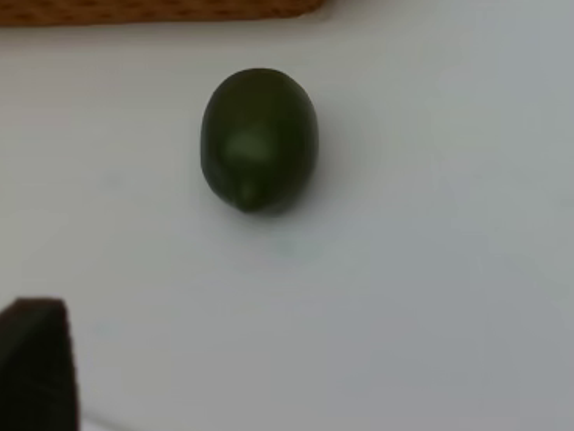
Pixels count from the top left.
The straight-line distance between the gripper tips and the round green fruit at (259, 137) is 30.1 cm.
